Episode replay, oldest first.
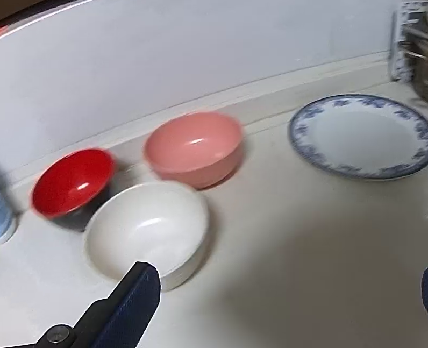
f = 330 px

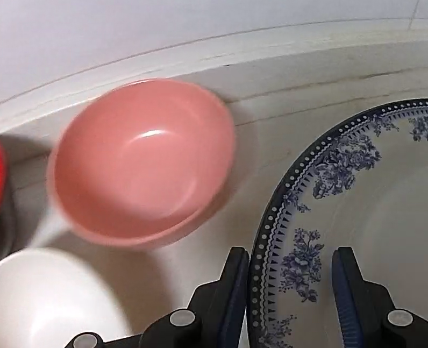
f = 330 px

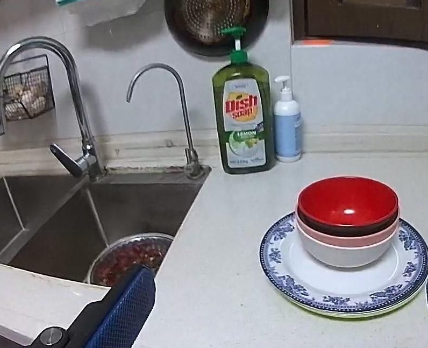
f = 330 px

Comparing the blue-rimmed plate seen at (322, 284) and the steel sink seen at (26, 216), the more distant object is the steel sink.
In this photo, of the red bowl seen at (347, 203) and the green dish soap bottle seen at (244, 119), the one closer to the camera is the red bowl.
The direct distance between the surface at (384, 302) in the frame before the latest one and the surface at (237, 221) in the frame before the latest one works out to 6.0 in.
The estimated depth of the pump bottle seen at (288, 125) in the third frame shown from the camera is 25.7 in.
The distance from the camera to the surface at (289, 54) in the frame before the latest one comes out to 10.3 in.
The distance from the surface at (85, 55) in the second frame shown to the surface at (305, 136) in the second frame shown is 7.5 in.
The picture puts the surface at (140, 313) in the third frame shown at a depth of 4.0 in.
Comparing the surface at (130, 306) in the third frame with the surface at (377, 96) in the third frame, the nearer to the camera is the surface at (130, 306) in the third frame.
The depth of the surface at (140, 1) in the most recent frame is 24.3 in.
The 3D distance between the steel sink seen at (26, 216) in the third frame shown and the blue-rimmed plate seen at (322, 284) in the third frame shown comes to 39.3 in.
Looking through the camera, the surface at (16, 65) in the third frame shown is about 32.4 in away.
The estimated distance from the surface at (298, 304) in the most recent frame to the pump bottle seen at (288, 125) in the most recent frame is 16.2 in.
